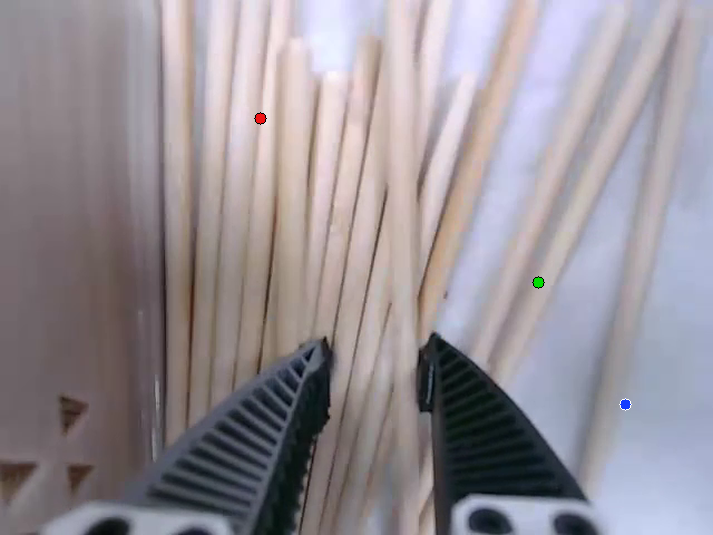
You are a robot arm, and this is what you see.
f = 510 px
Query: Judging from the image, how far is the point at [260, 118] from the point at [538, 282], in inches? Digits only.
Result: 3.1
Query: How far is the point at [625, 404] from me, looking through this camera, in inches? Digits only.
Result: 5.1
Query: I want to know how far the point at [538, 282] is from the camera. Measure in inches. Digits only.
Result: 4.6
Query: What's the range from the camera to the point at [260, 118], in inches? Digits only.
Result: 5.1
